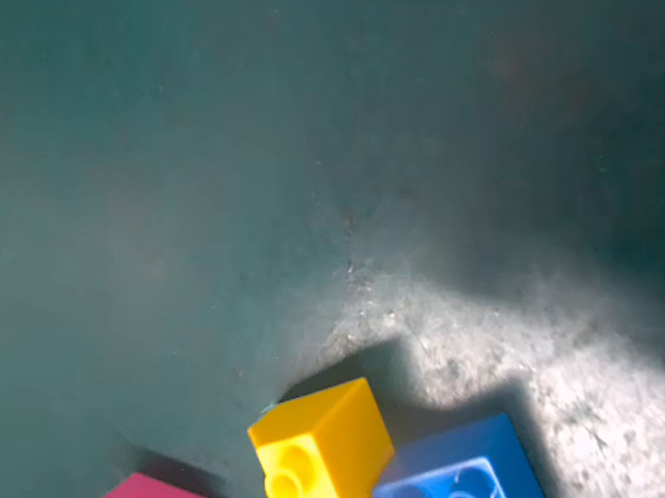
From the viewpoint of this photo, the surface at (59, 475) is 222 millimetres away.
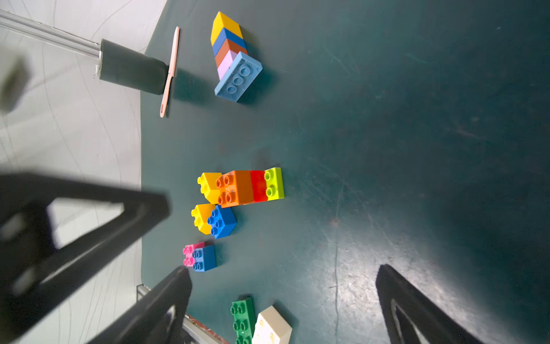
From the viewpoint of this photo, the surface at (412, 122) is 134 millimetres away.
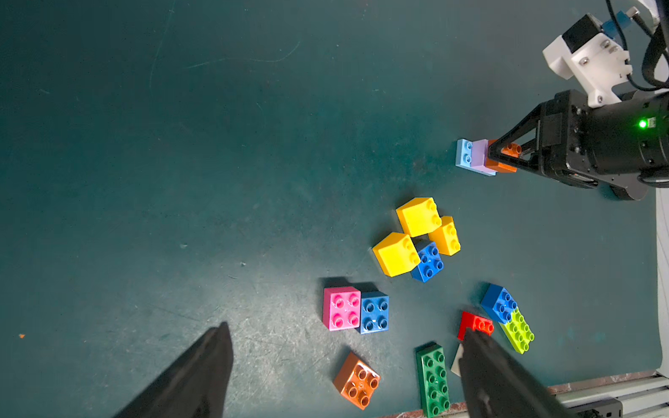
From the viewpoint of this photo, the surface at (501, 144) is 293 millimetres away.
